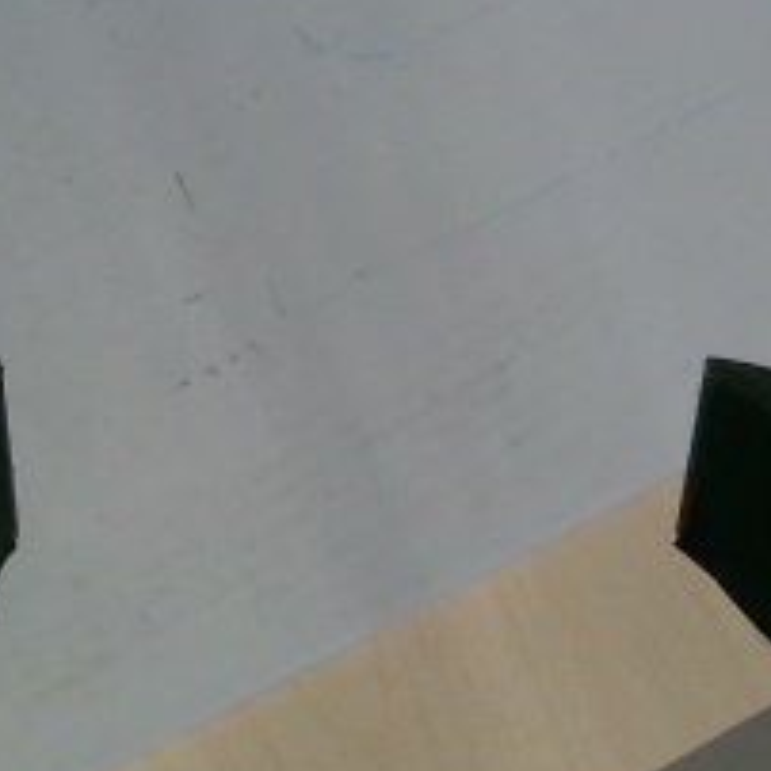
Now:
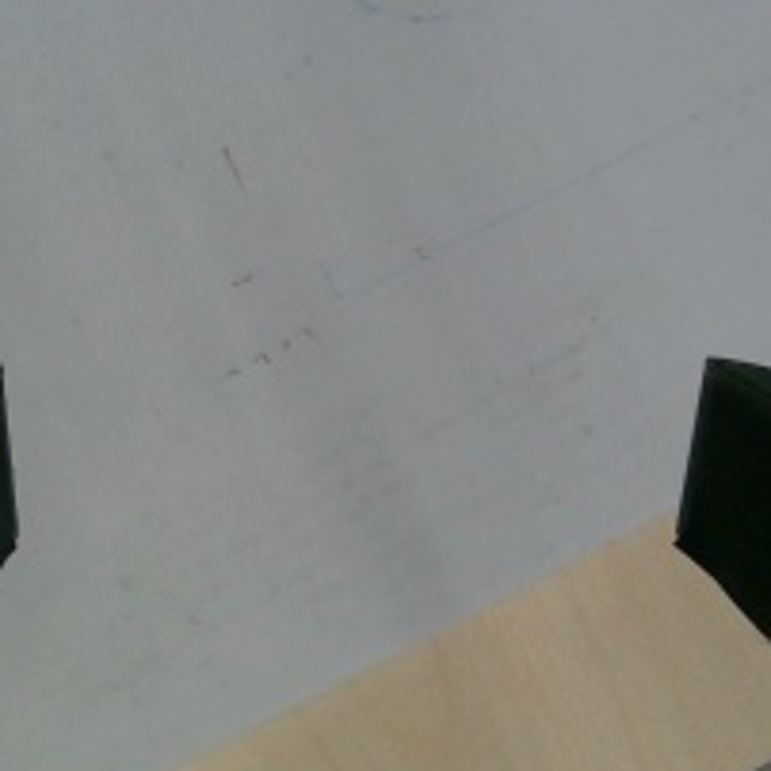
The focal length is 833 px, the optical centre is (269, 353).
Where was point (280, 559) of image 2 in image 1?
[226, 561]
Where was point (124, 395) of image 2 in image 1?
[79, 404]
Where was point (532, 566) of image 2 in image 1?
[463, 569]
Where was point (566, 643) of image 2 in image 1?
[497, 642]
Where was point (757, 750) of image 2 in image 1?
[674, 743]
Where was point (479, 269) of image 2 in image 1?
[414, 289]
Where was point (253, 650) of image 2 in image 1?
[200, 649]
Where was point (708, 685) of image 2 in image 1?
[628, 682]
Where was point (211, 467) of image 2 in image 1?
[162, 474]
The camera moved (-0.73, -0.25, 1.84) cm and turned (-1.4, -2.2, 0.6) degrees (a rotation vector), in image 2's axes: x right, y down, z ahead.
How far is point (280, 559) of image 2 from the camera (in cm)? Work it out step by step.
Match in image 1: (226, 561)
Lens distortion: small
Corrected for the turn = (226, 561) rotated by (1.4, 2.2, -0.6) degrees = (260, 540)
Disparity in x = 260 - 280 = -20 px
Pixels from centre = 260 - 269 = -9 px
Depth = (focal length × move right - pixels from centre × move ahead) / disparity = (833 × (-0.73) - (-9) × 1.84) / (-20) = (-608.09 - (-16.56)) / (-20) = -591.53 / (-20) = 29.6 cm
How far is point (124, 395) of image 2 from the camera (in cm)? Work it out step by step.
Match in image 1: (79, 404)
Lens distortion: small
Corrected for the turn = (79, 404) rotated by (1.4, 2.2, -0.6) degrees = (113, 385)
Disparity in x = 113 - 124 = -11 px
Pixels from centre = 113 - 269 = -156 px
Depth = (focal length × move right - pixels from centre × move ahead) / disparity = (833 × (-0.73) - (-156) × 1.84) / (-11) = (-608.09 - (-287.04)) / (-11) = -321.05 / (-11) = 29.2 cm
